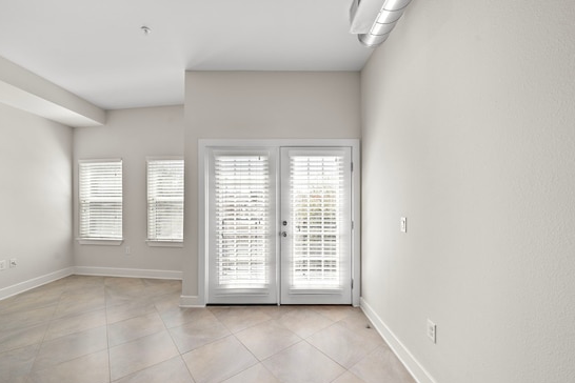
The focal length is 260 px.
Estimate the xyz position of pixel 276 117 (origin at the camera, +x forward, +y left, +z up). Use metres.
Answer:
(3.11, 0.14, 0.88)

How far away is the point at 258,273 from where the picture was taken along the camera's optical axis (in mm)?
3055

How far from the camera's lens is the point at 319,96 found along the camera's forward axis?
3.15 meters

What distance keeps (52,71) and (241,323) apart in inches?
145

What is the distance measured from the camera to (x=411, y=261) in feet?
6.38

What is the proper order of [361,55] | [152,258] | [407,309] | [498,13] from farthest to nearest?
1. [152,258]
2. [361,55]
3. [407,309]
4. [498,13]

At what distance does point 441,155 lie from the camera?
1607 mm

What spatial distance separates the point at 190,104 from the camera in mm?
3083

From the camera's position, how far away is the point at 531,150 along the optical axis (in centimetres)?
106

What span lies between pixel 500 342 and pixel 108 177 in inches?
204

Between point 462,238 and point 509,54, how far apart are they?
2.91 ft

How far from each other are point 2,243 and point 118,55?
301 centimetres

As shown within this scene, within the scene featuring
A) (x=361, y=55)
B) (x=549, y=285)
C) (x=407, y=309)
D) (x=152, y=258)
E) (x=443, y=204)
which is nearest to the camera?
(x=549, y=285)

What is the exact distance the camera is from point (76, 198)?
14.4 feet

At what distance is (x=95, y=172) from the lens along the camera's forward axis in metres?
4.36

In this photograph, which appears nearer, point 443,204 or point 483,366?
point 483,366

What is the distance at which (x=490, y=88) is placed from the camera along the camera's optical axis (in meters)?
1.26

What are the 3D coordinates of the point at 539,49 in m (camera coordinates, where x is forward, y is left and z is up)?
(1.04, -0.97, 0.54)

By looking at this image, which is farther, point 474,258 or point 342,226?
point 342,226

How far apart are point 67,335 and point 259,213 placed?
2.22 m

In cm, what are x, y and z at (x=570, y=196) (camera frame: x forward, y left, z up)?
(92, -98, -2)

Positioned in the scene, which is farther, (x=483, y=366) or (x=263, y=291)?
(x=263, y=291)

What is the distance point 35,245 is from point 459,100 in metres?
5.44
